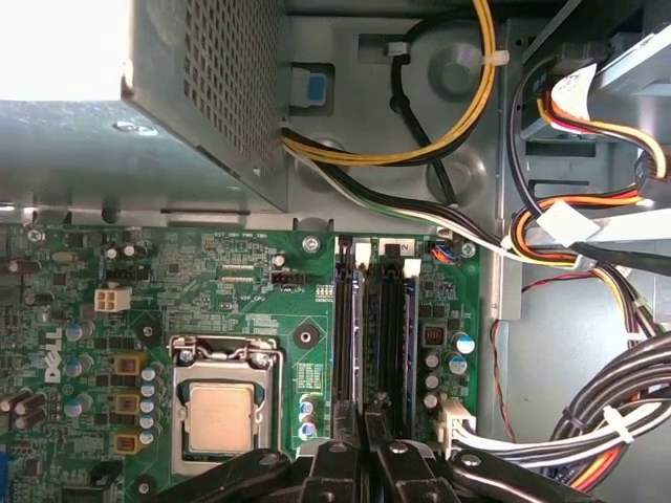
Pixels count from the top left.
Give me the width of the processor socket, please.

The physical width of the processor socket comes out to 3.1 cm.

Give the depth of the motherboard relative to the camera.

In camera coordinates, the motherboard has a depth of 19.5 cm.

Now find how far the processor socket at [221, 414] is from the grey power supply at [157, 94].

The straight-line distance between the grey power supply and the processor socket is 16.2 cm.

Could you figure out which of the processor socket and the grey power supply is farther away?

In this photo, of the processor socket and the grey power supply, the more distant one is the processor socket.

